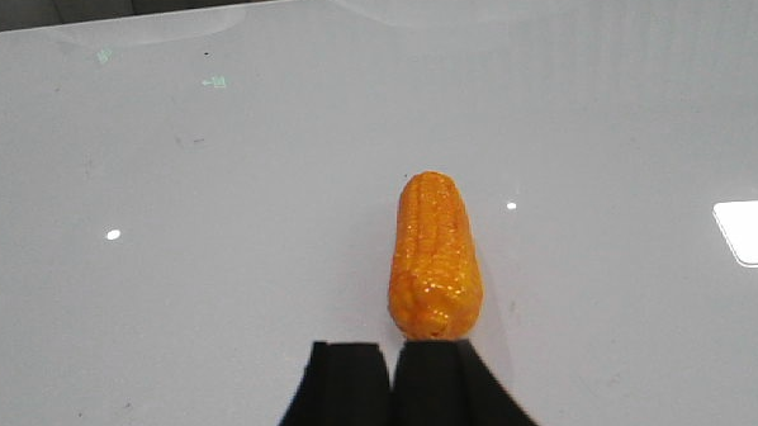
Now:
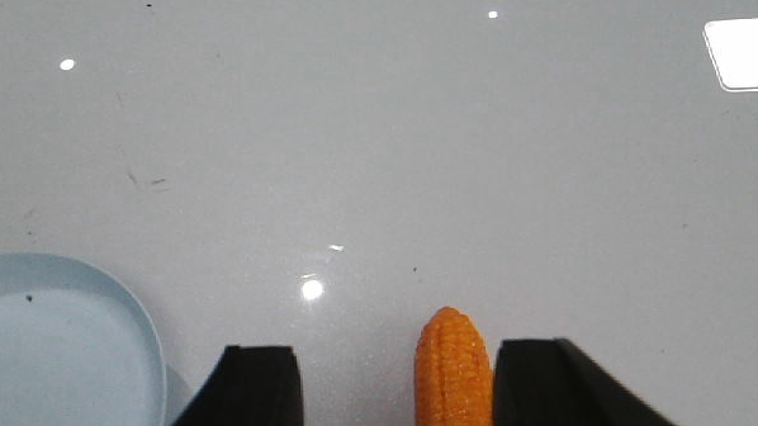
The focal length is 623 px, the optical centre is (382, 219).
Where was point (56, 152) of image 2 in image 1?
[118, 129]
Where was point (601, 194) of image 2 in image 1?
[563, 127]
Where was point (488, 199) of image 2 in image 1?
[469, 134]
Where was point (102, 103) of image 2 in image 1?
[160, 103]
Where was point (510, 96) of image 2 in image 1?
[490, 82]
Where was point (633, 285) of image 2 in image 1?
[588, 172]
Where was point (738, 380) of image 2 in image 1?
[678, 219]
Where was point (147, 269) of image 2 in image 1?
[182, 186]
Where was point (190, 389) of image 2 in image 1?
[208, 249]
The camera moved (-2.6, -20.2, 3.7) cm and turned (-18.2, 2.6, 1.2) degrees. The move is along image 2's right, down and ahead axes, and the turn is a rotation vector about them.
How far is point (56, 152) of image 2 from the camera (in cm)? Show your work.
Same point in image 1: (118, 129)
Lens distortion: small
With the camera's turn undone = (118, 129) rotated by (18.2, -2.6, -1.2) degrees = (49, -88)
Shift in y = -88 - 152 = -240 px
Pixels from centre = -88 - 219 = -307 px
Depth = (focal length * move down - pixels from centre * move ahead) / shift = (623 * (-20.2) - (-307) * 3.7) / (-240) = (-12584.6 - (-1135.9)) / (-240) = -11448.7 / (-240) = 47.7 cm
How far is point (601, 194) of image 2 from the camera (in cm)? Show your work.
Same point in image 1: (563, 127)
Lens distortion: small
With the camera's turn undone = (563, 127) rotated by (18.2, -2.6, -1.2) degrees = (546, -94)
Shift in y = -94 - 194 = -288 px
Pixels from centre = -94 - 219 = -313 px
Depth = (focal length * move down - pixels from centre * move ahead) / shift = (623 * (-20.2) - (-313) * 3.7) / (-288) = (-12584.6 - (-1158.1)) / (-288) = -11426.5 / (-288) = 39.7 cm
